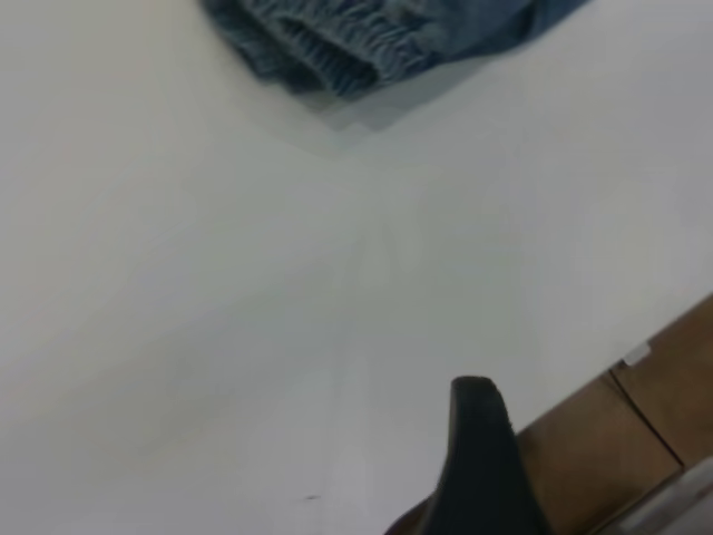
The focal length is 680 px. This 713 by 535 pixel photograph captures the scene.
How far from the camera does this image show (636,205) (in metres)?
0.48

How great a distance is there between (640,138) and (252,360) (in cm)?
31.7

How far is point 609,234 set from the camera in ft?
1.53

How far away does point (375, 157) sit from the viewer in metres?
0.48

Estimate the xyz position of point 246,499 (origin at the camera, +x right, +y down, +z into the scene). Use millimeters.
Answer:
(-68, 130, 397)

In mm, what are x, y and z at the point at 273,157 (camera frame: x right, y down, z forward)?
(-63, -82, 473)

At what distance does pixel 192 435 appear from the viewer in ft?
1.32

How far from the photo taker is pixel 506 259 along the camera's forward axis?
1.505 feet

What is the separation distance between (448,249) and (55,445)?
0.878 feet

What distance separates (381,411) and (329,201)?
14.6 centimetres

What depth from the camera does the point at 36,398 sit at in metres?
0.40

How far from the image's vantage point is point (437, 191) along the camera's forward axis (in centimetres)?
47.1

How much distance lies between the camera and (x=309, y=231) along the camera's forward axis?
17.89 inches

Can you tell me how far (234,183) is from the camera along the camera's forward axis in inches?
18.26

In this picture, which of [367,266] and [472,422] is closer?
[472,422]

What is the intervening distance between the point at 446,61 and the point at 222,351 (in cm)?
27.2

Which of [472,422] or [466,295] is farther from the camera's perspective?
[466,295]

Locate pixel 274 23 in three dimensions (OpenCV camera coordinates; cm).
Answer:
(-6.4, -18.1, 49.4)

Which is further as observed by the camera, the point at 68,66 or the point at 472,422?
the point at 68,66

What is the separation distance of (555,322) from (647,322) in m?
0.06

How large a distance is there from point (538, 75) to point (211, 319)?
30.1cm
